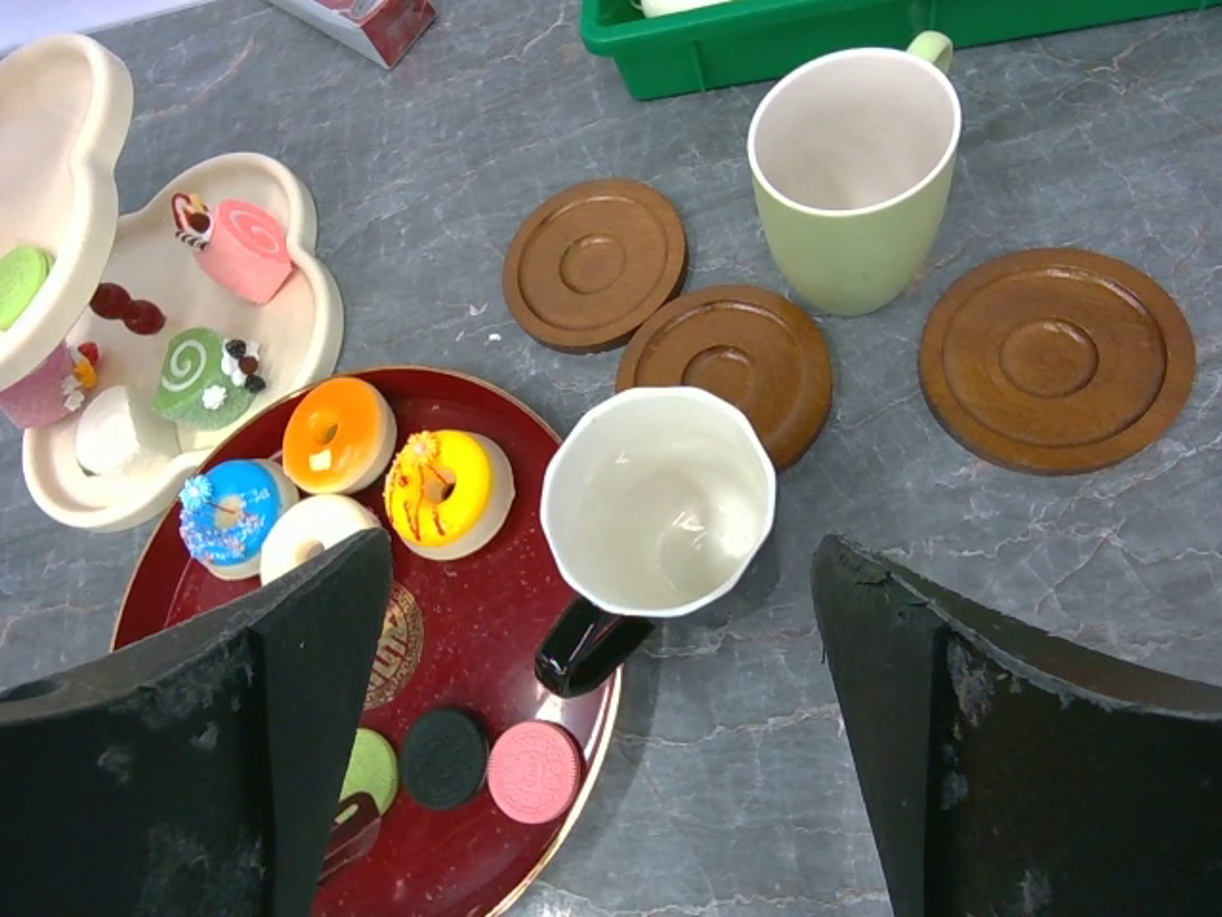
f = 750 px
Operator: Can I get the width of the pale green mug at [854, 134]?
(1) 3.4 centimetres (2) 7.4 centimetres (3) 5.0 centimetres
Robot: (2)
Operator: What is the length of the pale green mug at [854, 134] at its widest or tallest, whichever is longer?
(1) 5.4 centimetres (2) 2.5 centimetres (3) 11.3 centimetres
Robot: (3)
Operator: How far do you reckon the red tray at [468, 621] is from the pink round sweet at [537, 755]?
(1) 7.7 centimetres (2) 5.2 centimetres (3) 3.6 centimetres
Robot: (1)
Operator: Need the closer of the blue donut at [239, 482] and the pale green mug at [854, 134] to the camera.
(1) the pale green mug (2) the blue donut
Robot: (1)
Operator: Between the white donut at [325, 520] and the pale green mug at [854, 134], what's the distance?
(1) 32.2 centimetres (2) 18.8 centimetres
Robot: (1)
